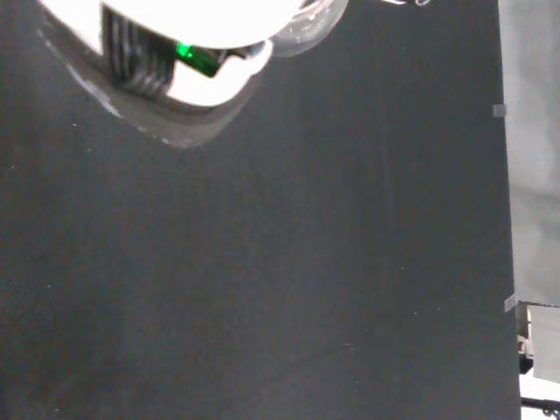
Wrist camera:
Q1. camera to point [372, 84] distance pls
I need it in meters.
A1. I'd say 0.56 meters.

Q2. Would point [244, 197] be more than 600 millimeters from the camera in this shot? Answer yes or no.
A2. No.

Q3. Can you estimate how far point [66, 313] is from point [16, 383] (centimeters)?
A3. Best guess: 5 centimeters.

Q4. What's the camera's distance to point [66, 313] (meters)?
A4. The camera is 0.34 meters from point [66, 313].

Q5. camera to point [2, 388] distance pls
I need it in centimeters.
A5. Roughly 31 centimeters.

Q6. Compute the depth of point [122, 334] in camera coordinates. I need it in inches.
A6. 14 inches, roughly.

